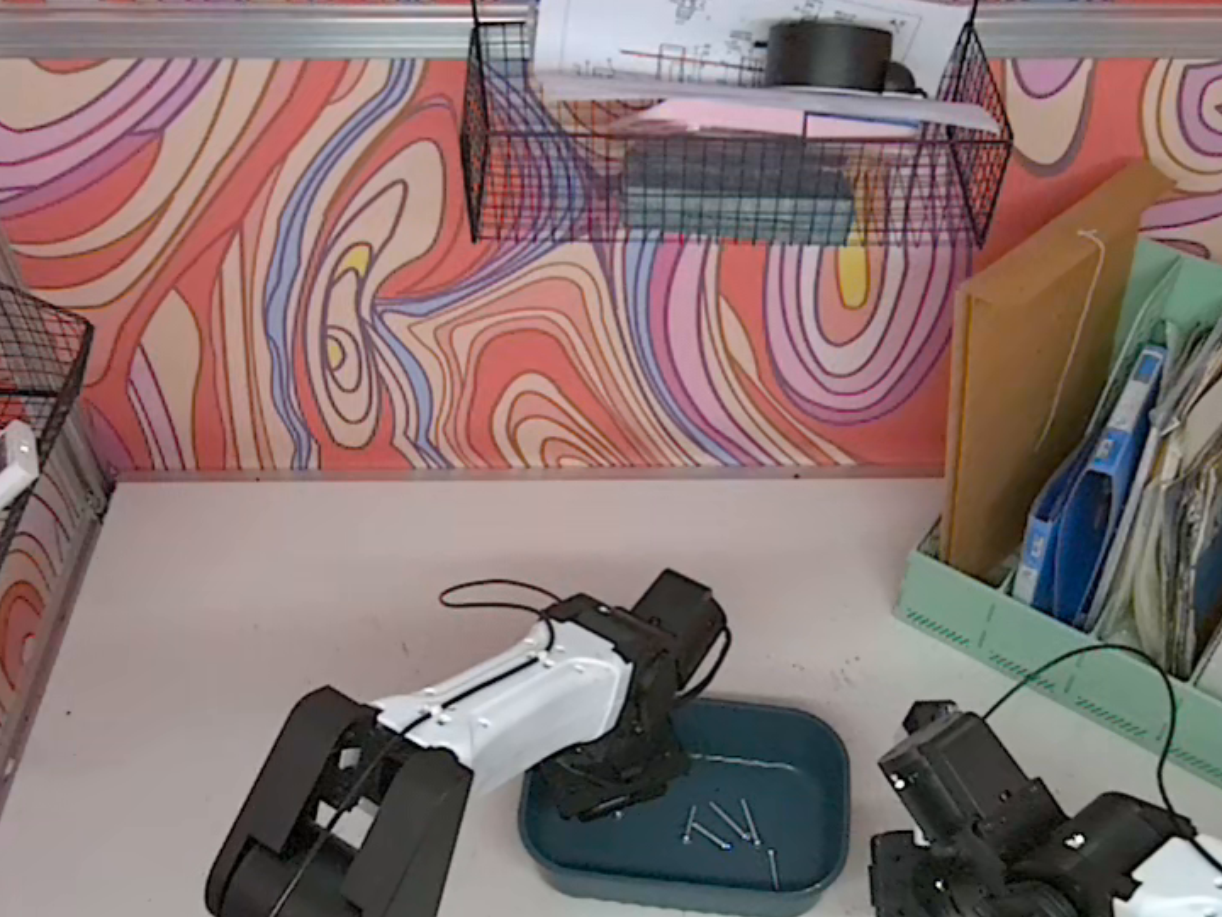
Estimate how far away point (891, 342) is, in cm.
115.7
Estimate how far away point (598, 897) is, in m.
0.933
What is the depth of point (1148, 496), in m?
0.945
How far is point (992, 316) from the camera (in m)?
0.888
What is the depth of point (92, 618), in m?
1.133
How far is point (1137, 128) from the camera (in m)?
1.002
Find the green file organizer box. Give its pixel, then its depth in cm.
(1197, 505), 91.0 cm
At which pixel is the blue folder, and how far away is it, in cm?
(1070, 537), 99.4 cm
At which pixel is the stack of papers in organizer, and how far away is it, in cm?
(1214, 360), 95.0 cm
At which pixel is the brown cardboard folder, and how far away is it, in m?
(1027, 335), 0.886 m
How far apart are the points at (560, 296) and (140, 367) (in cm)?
40.5
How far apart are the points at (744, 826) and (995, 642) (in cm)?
27.5
